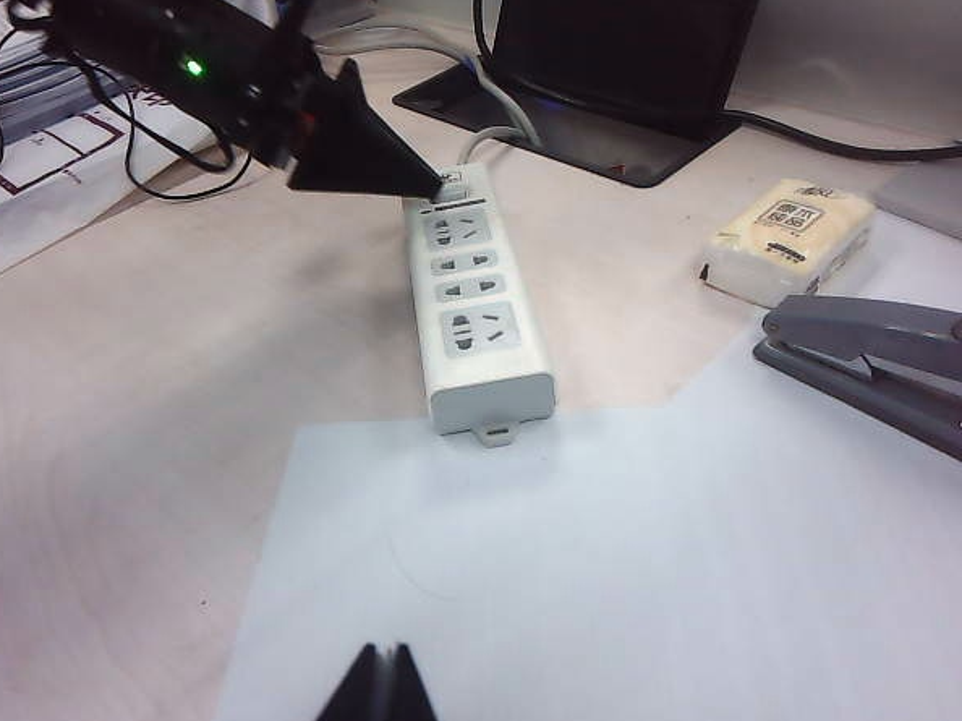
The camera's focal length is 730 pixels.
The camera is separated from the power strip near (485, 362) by 32 centimeters.
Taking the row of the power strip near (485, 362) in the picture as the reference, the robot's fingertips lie below it.
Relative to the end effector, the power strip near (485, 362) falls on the right.
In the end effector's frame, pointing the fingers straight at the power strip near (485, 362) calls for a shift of 2 centimeters to the right and 8 centimeters down.
